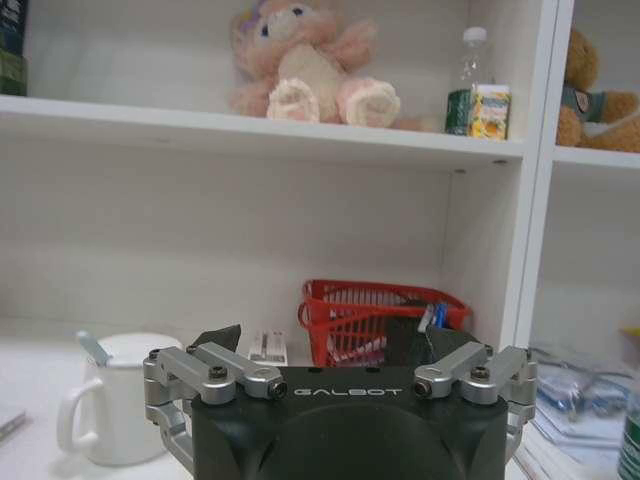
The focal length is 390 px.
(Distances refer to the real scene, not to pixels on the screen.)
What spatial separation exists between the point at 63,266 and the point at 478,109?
29.06 inches

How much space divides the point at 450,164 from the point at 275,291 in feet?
1.218

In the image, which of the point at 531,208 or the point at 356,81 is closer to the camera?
the point at 531,208

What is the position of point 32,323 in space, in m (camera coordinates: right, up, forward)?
(-0.504, -0.143, 0.691)

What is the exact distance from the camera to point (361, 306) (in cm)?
54.2

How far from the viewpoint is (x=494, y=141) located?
47.4 centimetres

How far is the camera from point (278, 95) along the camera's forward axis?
0.506m

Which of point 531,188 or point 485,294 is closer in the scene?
point 531,188

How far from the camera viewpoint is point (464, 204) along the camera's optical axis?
64.6cm

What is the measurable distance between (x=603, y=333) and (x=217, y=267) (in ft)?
2.451

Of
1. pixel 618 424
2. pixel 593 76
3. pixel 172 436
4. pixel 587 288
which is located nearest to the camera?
pixel 172 436

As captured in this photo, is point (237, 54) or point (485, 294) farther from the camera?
point (237, 54)

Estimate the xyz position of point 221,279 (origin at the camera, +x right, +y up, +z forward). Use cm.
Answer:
(-17.3, -6.7, 71.9)

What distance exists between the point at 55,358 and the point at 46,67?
0.499 metres

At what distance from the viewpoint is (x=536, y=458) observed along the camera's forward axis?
0.414 metres

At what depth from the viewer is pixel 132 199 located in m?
0.701

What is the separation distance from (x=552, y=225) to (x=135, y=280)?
0.778 metres

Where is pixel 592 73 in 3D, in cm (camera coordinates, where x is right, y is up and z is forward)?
(43.5, 26.7, 61.1)

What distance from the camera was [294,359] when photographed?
631 millimetres

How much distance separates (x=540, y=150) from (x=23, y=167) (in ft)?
2.708

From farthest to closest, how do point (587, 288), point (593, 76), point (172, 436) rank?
point (587, 288)
point (593, 76)
point (172, 436)

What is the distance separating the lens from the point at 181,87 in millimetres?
687

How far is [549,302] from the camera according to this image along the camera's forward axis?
740 millimetres
